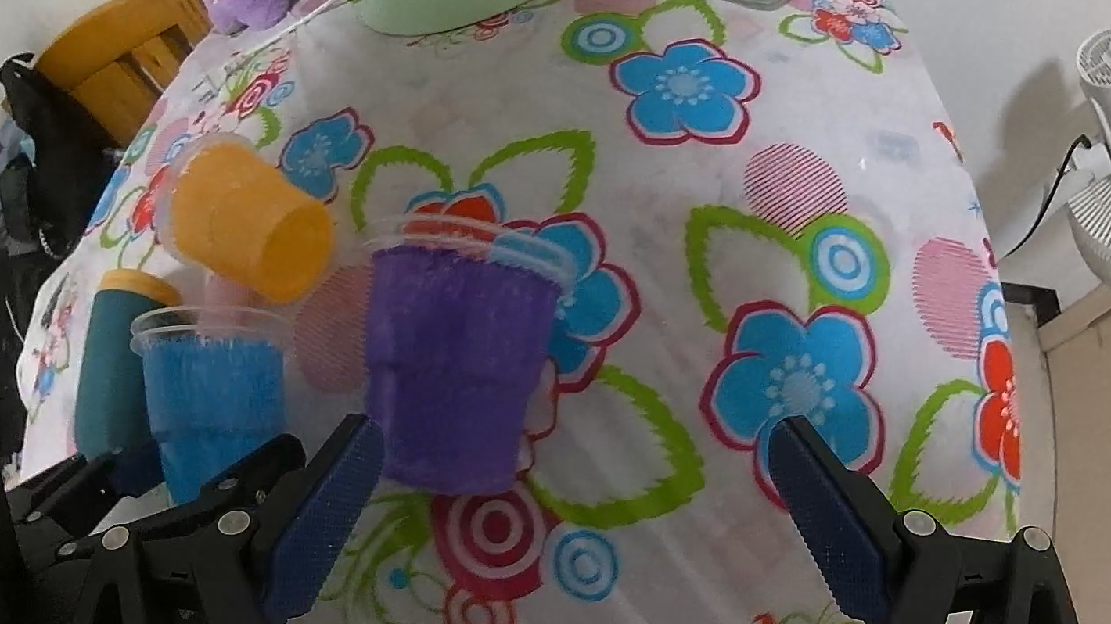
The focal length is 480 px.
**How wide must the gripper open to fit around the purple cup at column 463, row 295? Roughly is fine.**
approximately 6 cm

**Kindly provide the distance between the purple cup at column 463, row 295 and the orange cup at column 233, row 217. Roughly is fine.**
approximately 13 cm

